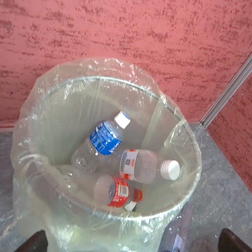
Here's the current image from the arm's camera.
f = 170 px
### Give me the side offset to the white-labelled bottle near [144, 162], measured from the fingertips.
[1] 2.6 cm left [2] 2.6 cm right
[2] 2.6 cm right

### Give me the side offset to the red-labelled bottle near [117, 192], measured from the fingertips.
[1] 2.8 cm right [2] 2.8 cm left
[2] 2.8 cm left

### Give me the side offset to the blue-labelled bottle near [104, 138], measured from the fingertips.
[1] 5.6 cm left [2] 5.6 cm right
[1] 5.6 cm left

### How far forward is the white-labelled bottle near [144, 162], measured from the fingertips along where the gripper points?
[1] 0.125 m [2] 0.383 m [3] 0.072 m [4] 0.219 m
[4] 0.219 m

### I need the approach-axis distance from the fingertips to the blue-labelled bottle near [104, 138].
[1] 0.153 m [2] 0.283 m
[2] 0.283 m

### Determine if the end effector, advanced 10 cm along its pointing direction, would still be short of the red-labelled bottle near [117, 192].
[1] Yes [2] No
[1] Yes

